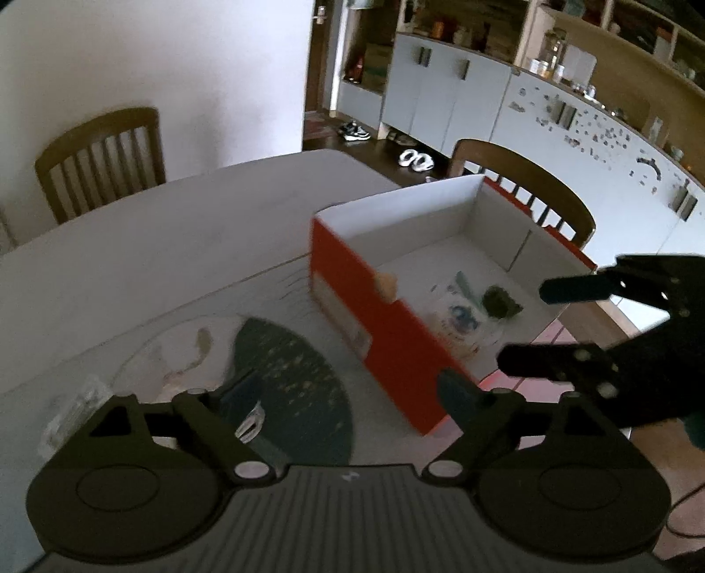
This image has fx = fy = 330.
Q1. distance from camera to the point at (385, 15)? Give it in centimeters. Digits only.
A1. 199.7

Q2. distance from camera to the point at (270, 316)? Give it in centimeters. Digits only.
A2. 35.4

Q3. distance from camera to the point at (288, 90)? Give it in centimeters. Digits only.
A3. 112.5

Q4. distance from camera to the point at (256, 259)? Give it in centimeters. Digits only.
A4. 40.9

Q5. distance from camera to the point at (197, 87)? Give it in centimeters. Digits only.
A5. 89.9

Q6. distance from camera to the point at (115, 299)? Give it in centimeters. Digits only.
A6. 33.4

